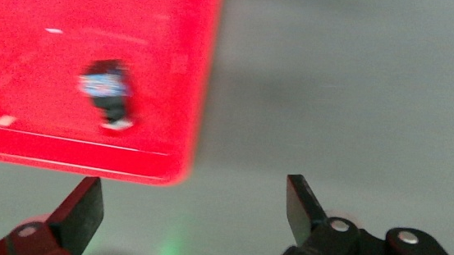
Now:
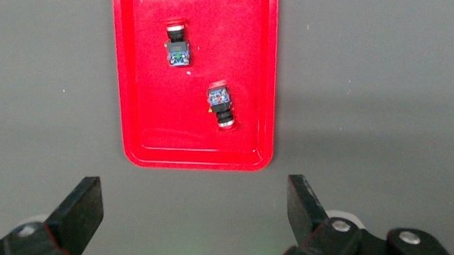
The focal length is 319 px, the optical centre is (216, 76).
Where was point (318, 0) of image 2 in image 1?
out of view
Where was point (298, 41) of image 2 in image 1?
[256, 7]
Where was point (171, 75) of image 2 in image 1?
[22, 29]
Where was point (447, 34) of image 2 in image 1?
out of view
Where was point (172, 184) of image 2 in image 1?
[44, 174]
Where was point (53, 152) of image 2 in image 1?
out of view
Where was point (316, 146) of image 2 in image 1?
[253, 160]
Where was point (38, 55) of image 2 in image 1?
out of view
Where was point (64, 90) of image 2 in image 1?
out of view
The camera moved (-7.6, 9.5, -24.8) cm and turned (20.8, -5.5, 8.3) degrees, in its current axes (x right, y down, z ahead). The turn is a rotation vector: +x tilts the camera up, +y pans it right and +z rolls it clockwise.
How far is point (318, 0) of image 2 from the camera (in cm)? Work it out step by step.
Same point in image 1: out of view, so can't triangulate
Depth ≈ 51.4 cm
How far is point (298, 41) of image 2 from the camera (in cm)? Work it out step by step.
Same point in image 1: (256, 7)
Lens distortion: small
Without the rotation = (256, 7) rotated by (-20.8, 5.5, -8.3) degrees = (285, 116)
Parallax in y = 116 − 41 = 75 px
Pixels from centre = 116 − 76 = 40 px
Depth = (focal length × move down − pixels from centre × move ahead) / parallax = (319 × 9.5 − 40 × (-24.8)) / 75 = (3030.5 − (-992)) / 75 = 4022.5 / 75 = 53.6 cm
